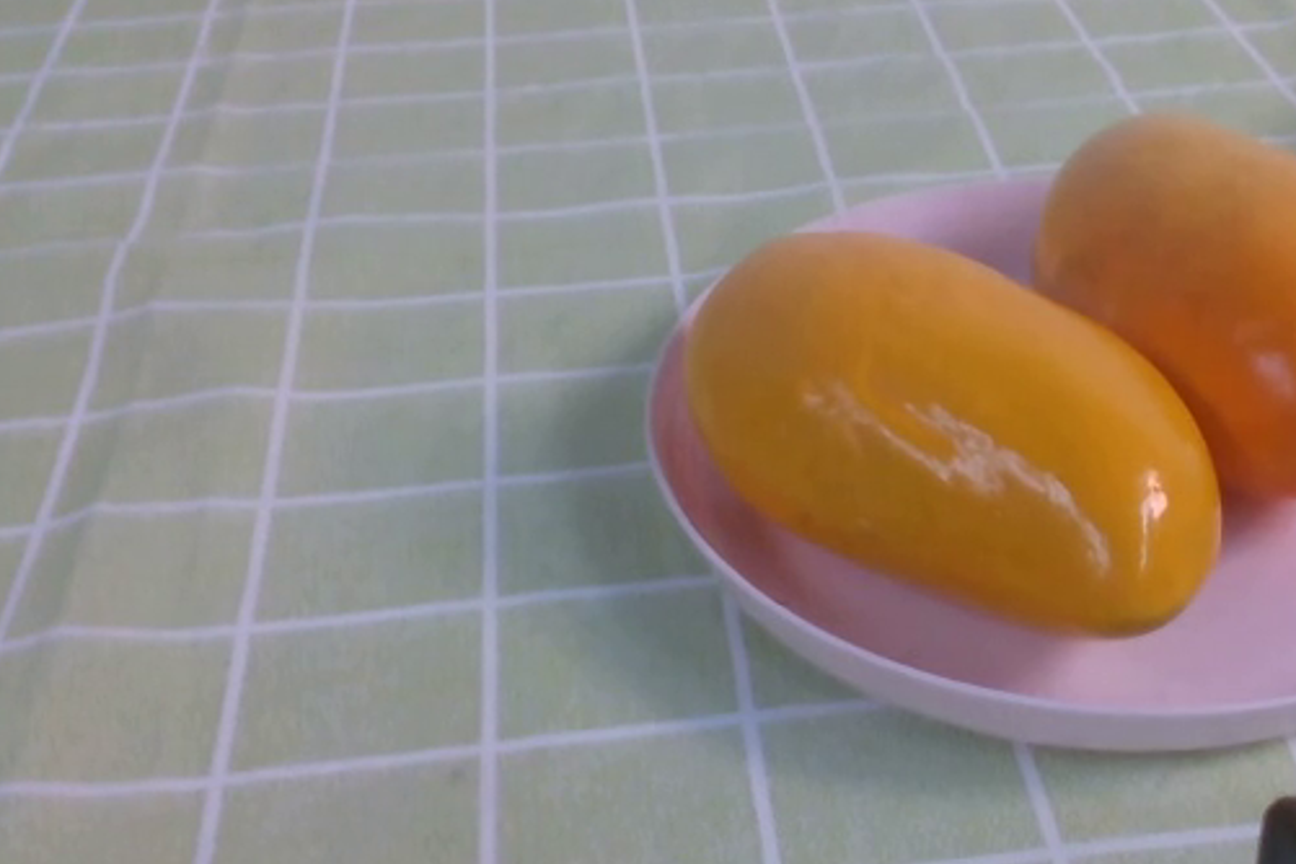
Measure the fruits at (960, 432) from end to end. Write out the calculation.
Actual span ≈ 10.7 cm
Edge pixels: (702, 316), (1216, 547)
Span in pixels = sqrt((1216 - 702)^2 + (547 - 316)^2) = 564 px
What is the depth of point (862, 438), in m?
0.27
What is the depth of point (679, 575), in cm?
31.6
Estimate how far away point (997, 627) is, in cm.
29.8
